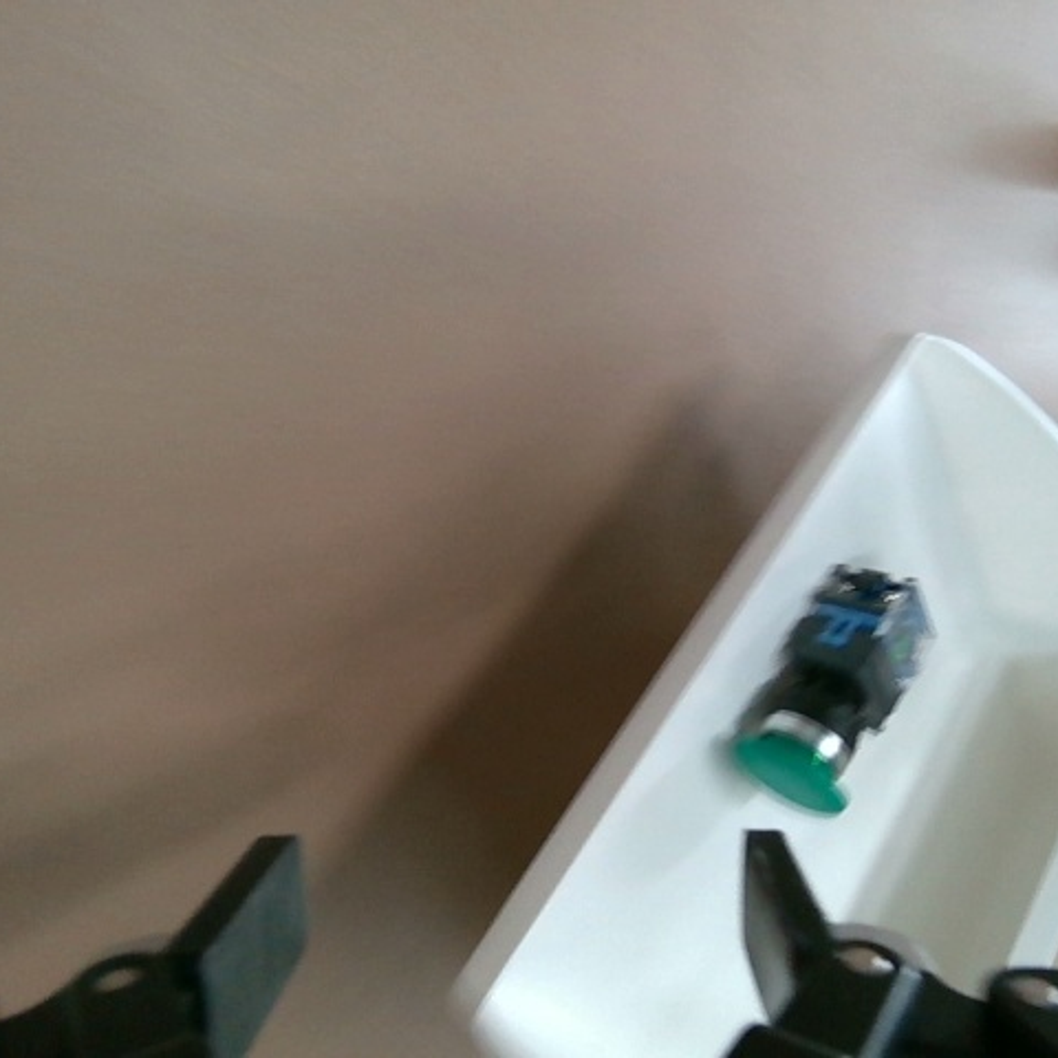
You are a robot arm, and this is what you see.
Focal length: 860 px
1. What's the range from the camera to the green button (inches)?
10.5
2. From the image, estimate how long the green button really is. Use inches.
1.5
